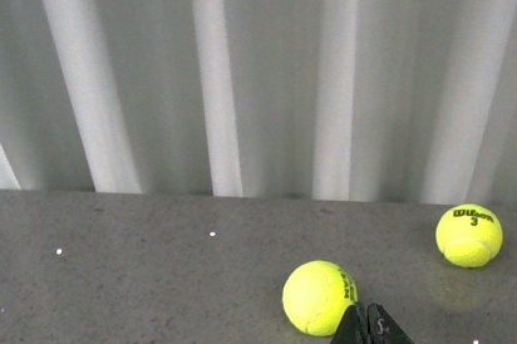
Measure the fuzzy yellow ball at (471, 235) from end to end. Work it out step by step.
Actual span ≈ 6.9 cm
Edges: (436, 235), (502, 235)
Apparent span = 502 - 436 = 66 px
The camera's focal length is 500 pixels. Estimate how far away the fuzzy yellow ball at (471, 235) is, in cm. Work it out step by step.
Distance from the camera = focal length * actual span / apparent span = 500 * 6.9 / 66 = 52.3 cm
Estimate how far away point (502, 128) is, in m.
0.598
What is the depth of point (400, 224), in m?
0.622
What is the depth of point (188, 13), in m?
0.533
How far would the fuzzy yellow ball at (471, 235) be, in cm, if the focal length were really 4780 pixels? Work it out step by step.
Distance from the camera = focal length * actual span / apparent span = 4780 * 6.9 / 66 = 499.7 cm
